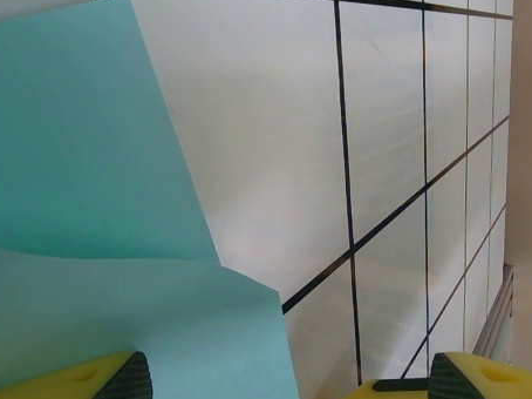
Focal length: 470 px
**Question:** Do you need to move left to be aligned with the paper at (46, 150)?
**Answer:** Yes.

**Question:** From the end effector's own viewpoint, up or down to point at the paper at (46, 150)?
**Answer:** up

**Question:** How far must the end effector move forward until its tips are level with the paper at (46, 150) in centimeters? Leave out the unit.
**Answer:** 0.8

